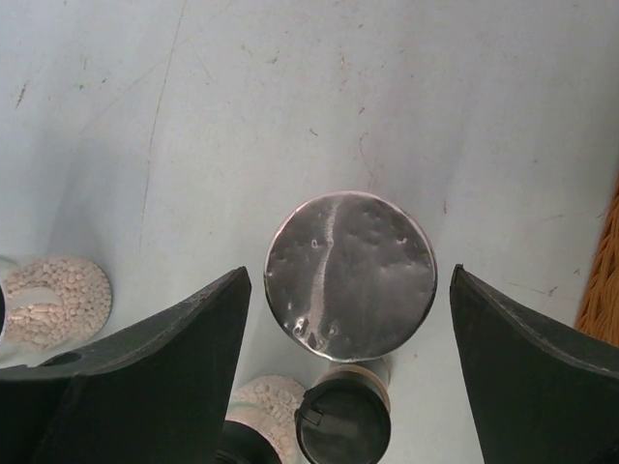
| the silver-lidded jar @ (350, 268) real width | 2 in. |
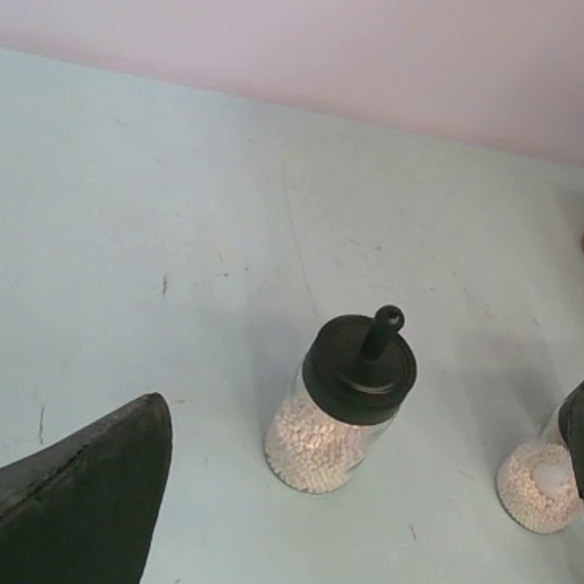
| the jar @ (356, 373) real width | 2 in. |
